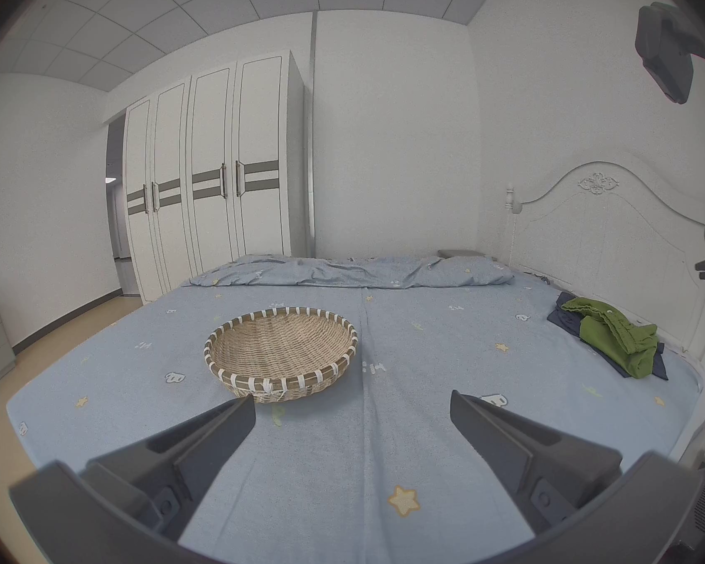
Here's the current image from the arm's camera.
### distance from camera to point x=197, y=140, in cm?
116.6 cm

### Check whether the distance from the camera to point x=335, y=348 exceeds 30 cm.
Yes

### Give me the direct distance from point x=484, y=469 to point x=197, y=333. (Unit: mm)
690 mm

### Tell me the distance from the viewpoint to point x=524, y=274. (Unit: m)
1.068 m

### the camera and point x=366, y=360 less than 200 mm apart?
No

